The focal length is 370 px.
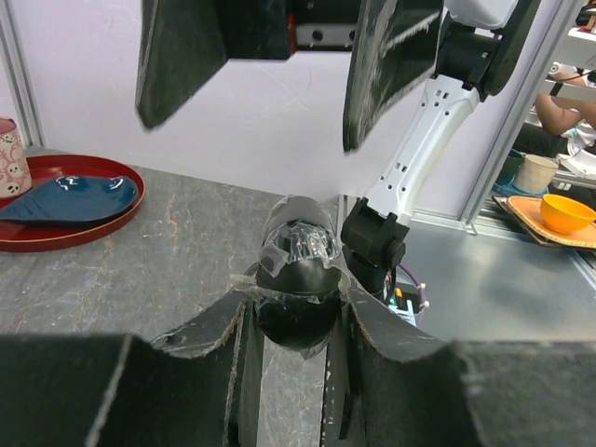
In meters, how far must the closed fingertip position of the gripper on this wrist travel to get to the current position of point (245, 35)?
0.131

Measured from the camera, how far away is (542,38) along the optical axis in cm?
63.7

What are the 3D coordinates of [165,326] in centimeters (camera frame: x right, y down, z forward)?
(-17.9, 13.1, 47.0)

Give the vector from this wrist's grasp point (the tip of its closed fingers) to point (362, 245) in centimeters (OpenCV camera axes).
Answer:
(8.3, 0.9, 35.1)

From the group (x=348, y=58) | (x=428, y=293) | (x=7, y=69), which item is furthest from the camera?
(x=7, y=69)

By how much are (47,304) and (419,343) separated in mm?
537

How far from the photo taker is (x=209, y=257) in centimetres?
59.7

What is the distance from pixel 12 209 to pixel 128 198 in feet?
0.551

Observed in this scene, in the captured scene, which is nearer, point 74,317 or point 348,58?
point 74,317

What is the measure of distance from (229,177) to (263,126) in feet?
0.488

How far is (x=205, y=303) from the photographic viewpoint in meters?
0.515

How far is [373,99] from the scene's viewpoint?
0.133 metres

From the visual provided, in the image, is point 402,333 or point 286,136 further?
point 286,136

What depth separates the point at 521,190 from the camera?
0.995 metres

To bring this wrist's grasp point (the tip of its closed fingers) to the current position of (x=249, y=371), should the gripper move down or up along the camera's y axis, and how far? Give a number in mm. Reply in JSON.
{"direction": "down", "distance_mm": 17}

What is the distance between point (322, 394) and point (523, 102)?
25.16 inches

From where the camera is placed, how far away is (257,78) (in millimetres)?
726

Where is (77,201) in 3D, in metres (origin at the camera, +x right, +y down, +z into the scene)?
(-0.391, -0.040, 0.625)

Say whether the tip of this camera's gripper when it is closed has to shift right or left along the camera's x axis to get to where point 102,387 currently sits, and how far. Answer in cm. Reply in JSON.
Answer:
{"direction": "left", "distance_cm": 1.6}

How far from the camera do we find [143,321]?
470 millimetres

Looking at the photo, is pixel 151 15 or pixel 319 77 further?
pixel 319 77

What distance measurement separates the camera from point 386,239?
486mm

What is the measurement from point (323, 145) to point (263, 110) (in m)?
0.147

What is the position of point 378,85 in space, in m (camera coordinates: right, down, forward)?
(0.028, -0.051, 0.134)

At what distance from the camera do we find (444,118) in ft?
1.501

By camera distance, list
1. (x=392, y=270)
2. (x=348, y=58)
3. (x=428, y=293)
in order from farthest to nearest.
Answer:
(x=348, y=58), (x=428, y=293), (x=392, y=270)

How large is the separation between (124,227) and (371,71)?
60.3cm
